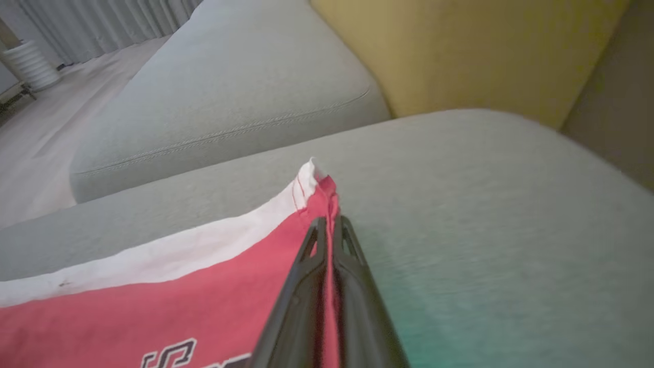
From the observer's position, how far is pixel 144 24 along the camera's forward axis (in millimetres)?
2605

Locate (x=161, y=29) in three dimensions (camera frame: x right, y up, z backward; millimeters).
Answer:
(-1814, 1914, -2669)

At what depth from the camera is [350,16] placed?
54.3 centimetres

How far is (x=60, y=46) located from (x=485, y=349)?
4.19m

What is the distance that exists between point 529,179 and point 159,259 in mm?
254

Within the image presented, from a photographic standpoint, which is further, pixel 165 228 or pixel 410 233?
pixel 165 228

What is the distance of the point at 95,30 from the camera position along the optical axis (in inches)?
99.54

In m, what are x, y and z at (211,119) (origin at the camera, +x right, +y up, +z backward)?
(-0.175, 0.128, -0.377)

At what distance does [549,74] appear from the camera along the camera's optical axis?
0.34 m

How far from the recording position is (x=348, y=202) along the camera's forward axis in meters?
0.18

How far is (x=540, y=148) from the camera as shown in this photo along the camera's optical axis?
0.21 m

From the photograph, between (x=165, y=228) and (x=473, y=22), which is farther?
(x=473, y=22)

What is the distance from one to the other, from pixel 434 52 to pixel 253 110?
10.35 inches

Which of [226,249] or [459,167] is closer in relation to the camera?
[226,249]

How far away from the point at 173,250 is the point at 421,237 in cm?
14.9

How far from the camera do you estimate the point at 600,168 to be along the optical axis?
189mm

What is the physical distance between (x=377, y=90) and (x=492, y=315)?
0.38 meters

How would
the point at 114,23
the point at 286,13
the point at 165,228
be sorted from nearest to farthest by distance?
the point at 165,228, the point at 286,13, the point at 114,23

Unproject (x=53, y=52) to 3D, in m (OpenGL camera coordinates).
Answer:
(-2.954, 1.645, -2.520)

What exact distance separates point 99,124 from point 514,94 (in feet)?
2.21

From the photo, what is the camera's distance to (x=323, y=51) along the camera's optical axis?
19.05 inches

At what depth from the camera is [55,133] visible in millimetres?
1398

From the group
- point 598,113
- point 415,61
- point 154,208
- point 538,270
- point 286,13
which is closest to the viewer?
point 538,270
